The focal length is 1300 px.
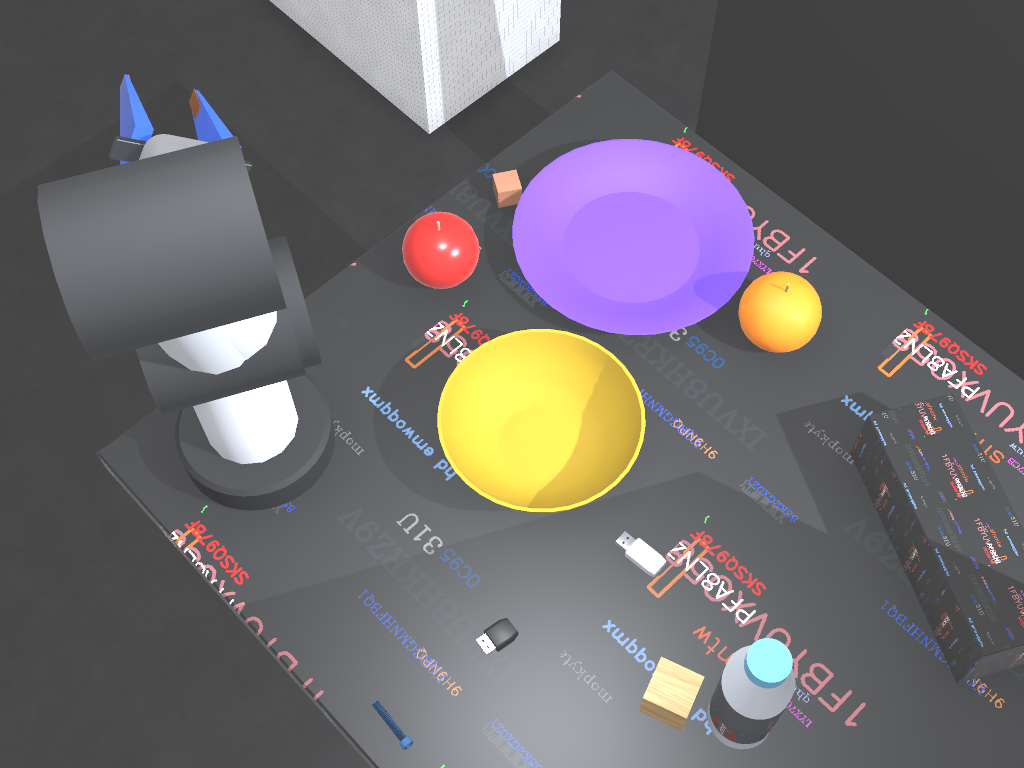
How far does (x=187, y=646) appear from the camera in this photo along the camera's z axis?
1.699 m

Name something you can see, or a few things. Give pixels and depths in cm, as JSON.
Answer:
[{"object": "block", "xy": [671, 693], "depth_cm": 94.5}, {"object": "box", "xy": [949, 530], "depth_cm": 97.2}]

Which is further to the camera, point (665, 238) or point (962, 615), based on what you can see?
point (665, 238)

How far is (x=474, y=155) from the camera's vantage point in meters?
2.101

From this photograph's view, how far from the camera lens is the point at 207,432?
40.11 inches

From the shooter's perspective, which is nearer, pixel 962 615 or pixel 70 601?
pixel 962 615

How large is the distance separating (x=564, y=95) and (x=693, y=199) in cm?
101.6

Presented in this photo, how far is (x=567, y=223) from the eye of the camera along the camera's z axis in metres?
1.191

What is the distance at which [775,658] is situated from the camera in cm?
85.4

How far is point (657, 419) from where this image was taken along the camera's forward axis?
109.5cm

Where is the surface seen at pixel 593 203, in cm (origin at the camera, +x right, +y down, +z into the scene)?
(7.5, -16.6, 120.3)

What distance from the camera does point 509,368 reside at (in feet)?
3.591

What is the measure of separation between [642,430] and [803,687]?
230 mm

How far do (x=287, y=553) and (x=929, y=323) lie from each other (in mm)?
584

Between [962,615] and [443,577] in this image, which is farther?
[443,577]

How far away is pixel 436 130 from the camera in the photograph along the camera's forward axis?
2127 millimetres

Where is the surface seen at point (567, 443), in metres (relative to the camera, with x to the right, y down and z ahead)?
(0.046, 0.049, 1.080)

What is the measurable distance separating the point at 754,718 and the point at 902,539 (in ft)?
0.709
